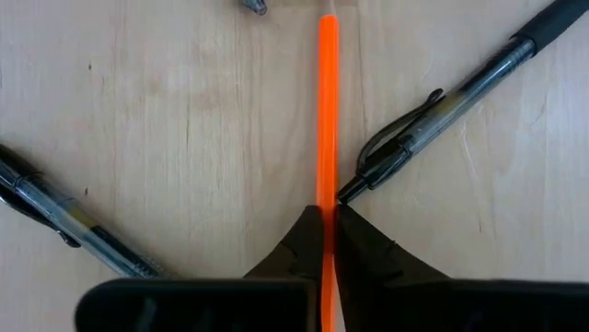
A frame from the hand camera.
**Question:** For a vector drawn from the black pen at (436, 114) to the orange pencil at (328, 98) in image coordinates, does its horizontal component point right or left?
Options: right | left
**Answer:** left

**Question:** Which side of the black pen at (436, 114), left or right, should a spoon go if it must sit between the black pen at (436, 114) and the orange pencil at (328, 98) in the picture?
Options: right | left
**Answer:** left

